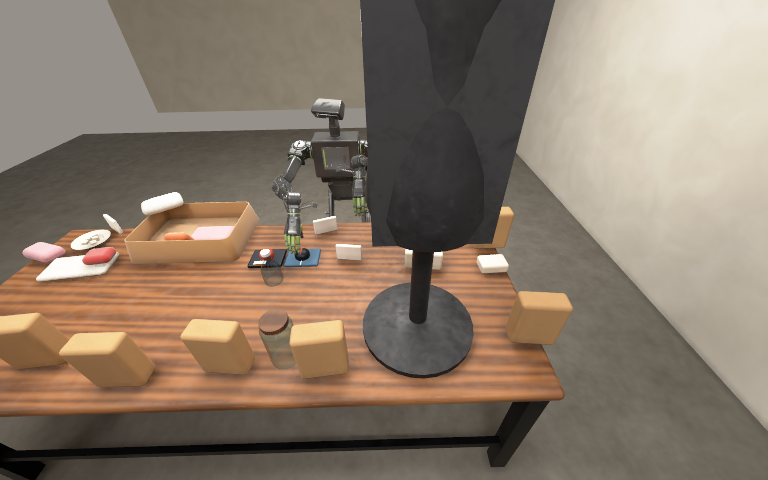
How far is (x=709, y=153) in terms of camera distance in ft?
6.240

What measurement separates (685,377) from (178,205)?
10.426ft

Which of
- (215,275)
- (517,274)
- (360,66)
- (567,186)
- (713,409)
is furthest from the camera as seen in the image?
(360,66)

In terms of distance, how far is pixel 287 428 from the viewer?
1.693 m

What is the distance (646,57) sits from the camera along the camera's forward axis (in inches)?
91.71

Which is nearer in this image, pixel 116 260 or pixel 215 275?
pixel 215 275

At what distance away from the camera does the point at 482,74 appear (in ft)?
1.876

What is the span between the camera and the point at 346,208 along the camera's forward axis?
135.78 inches

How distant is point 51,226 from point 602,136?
219.74 inches

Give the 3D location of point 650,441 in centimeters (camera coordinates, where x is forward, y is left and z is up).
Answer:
(161.7, -139.8, -105.7)

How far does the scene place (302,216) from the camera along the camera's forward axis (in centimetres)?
333.6

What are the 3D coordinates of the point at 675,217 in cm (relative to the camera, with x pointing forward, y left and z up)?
(213.2, -201.5, 15.6)

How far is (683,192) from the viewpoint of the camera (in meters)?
2.071

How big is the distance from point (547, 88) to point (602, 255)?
2.167 metres

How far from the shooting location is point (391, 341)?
3.763ft

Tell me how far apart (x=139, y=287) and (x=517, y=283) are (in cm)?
248.1

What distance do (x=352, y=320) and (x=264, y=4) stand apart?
6.438m

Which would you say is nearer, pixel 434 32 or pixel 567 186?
pixel 434 32

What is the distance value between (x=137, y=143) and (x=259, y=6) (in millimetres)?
3178

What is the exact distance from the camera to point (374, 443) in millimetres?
1401

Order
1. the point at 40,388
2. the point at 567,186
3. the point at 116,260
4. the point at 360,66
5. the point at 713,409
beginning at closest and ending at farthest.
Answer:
the point at 40,388 → the point at 116,260 → the point at 713,409 → the point at 567,186 → the point at 360,66

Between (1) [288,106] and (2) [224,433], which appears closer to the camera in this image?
(2) [224,433]

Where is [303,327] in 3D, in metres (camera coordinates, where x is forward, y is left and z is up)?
(0.994, 0.259, -0.282)
